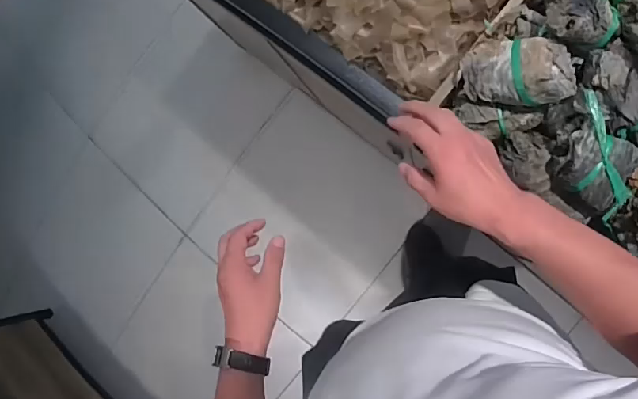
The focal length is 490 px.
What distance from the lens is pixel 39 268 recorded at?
1.833 m

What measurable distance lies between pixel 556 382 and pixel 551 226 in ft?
0.697

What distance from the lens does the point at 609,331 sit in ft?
1.239

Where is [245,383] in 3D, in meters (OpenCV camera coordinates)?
(-0.082, 0.193, 0.489)

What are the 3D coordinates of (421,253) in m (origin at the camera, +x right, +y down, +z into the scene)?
(0.325, 0.171, 1.522)

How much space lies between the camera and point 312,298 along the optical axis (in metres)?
1.523

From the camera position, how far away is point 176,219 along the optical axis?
1713 millimetres

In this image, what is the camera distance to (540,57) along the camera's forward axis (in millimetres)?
500

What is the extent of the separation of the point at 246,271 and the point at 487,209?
0.268 meters

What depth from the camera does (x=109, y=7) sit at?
166.7 centimetres

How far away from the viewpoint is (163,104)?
175.1 cm

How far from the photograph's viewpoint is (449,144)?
467mm

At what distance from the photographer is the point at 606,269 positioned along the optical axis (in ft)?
1.209

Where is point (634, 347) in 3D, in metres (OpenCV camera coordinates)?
(0.308, 0.145, 0.390)
